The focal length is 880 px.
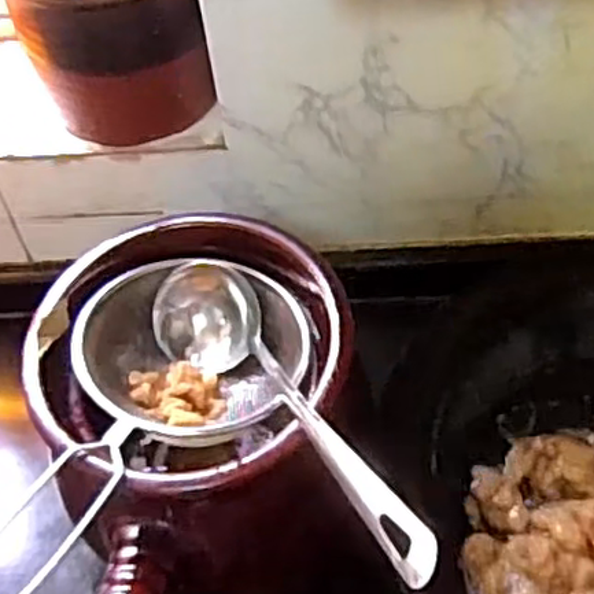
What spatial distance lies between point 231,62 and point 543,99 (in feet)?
0.75

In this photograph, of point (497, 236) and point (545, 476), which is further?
point (497, 236)

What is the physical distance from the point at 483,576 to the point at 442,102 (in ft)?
1.05

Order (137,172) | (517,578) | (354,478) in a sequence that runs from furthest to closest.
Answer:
1. (137,172)
2. (517,578)
3. (354,478)

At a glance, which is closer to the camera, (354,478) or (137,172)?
(354,478)

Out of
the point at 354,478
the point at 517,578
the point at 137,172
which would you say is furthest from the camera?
the point at 137,172

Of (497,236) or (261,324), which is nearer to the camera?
(261,324)

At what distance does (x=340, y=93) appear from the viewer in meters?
0.62

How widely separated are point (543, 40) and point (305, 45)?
0.533 ft

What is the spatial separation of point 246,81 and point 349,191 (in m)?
0.14

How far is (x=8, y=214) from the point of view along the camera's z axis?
73.0 cm

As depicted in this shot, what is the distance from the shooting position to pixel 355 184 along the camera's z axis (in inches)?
27.54

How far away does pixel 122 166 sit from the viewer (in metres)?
0.69

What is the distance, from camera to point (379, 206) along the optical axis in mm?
723

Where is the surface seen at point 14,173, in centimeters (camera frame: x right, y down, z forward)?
(-22.3, -9.8, 69.4)

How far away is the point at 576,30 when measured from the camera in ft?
1.93

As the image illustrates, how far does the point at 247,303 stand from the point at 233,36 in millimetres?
179

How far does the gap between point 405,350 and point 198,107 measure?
0.23 meters

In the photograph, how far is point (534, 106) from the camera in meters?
0.64

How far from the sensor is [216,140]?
667 millimetres

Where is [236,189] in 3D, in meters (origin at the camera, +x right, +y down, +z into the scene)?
(-0.049, -0.086, 0.708)

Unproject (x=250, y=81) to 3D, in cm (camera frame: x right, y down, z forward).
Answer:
(-3.3, -15.2, 61.5)

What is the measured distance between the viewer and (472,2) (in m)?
0.57
